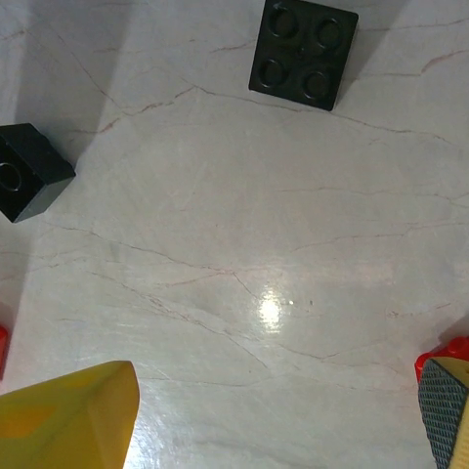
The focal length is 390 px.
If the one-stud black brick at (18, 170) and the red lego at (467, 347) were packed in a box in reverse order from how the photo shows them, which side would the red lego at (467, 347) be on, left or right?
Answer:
left
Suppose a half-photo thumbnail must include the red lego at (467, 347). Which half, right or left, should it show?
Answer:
right
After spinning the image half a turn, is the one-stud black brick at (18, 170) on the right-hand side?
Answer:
yes
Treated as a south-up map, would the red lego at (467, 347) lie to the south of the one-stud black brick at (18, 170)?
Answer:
no
